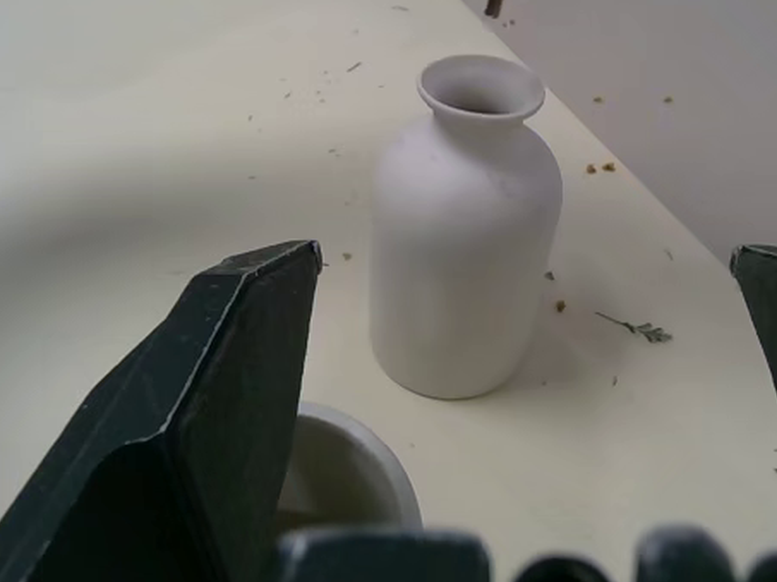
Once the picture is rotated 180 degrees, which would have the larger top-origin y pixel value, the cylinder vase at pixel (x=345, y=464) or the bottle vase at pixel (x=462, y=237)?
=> The bottle vase
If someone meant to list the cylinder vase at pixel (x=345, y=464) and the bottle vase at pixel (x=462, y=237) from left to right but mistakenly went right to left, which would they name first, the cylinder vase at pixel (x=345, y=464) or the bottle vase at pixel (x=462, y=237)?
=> The bottle vase
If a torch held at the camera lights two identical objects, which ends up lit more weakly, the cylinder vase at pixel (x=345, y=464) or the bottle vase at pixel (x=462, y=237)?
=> The bottle vase
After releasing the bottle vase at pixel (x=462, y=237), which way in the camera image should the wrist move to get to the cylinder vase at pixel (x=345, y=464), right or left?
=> Left
